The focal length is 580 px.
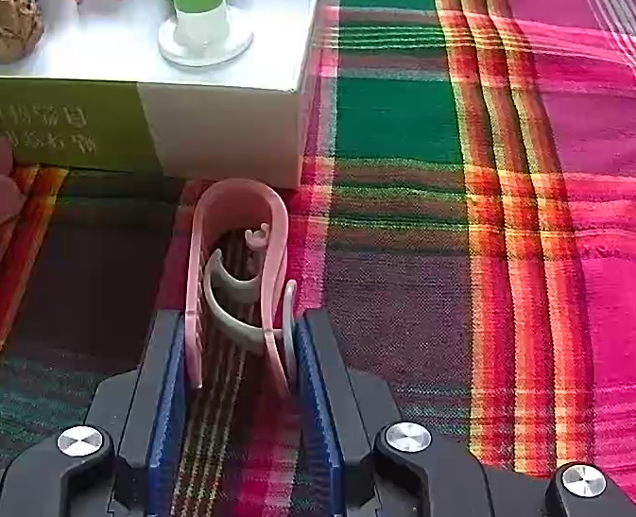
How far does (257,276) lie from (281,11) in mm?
115

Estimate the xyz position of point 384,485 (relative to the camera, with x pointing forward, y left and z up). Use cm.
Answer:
(7.9, -1.0, -3.3)

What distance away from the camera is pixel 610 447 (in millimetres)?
118

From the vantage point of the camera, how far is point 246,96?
0.413 feet

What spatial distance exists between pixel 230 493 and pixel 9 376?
60 mm

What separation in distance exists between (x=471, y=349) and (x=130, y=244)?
88mm

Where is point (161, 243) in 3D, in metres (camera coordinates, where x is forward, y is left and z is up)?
(0.145, 0.040, 0.004)

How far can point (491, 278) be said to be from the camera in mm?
141

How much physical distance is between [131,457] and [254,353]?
0.185ft

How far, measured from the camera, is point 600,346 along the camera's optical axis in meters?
0.130

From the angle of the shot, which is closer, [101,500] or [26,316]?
[101,500]

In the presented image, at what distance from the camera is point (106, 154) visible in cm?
14.8

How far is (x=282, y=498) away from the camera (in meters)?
0.114

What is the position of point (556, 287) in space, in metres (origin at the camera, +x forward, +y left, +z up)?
(0.139, -0.061, -0.009)

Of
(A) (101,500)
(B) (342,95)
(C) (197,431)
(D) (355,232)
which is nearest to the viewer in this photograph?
(A) (101,500)

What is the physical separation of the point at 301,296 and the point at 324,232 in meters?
0.019

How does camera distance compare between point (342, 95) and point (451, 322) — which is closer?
point (451, 322)

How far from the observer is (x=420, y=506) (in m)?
0.072

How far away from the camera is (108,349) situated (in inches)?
5.12

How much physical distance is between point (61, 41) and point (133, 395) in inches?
6.14

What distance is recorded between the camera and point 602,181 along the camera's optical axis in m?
0.156

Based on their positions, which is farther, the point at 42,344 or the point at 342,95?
the point at 342,95

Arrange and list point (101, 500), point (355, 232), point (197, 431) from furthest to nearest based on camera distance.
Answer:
1. point (355, 232)
2. point (197, 431)
3. point (101, 500)
